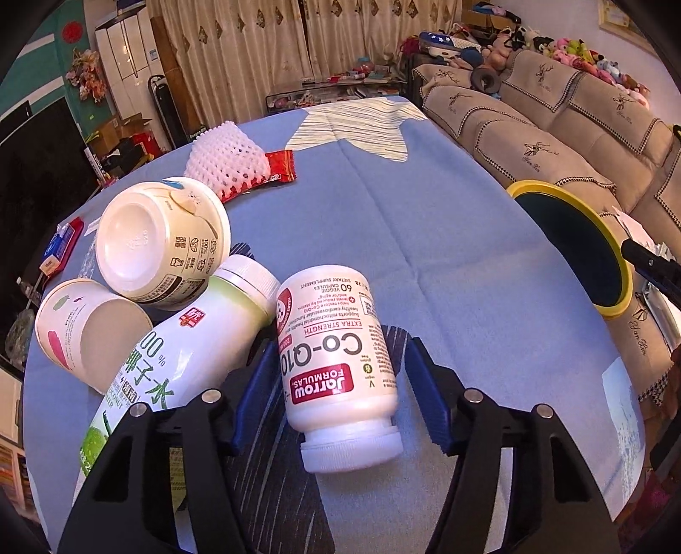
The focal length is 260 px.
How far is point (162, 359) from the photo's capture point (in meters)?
0.088

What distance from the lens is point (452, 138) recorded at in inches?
53.53

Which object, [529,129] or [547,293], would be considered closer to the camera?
[547,293]

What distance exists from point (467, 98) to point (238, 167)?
1.631m

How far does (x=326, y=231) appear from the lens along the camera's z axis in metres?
0.192

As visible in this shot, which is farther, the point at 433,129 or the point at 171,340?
the point at 433,129

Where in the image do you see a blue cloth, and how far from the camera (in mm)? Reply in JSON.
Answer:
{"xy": [425, 238], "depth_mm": 180}

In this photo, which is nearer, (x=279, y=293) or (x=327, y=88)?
(x=279, y=293)

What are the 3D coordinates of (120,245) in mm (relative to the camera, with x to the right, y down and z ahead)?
(-117, -19, 104)

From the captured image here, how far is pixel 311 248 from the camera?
0.600ft

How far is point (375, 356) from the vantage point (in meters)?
0.095

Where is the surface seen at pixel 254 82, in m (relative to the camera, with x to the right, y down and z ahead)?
(-0.817, -1.939, 1.924)

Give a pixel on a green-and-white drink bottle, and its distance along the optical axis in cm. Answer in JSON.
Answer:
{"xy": [178, 358], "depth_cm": 9.0}

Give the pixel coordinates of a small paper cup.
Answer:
(85,332)

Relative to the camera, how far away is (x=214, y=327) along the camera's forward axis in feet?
0.346

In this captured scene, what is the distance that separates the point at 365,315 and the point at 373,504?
0.093 metres

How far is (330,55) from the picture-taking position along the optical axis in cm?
189.5

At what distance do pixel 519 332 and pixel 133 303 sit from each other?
0.223 meters

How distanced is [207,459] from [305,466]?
0.043 m

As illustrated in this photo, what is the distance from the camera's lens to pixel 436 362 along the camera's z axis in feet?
0.423

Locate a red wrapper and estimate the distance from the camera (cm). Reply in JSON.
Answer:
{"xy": [278, 168], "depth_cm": 23.9}

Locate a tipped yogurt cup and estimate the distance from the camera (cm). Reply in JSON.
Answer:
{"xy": [161, 243], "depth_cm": 10.8}

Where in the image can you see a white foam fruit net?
(227, 164)
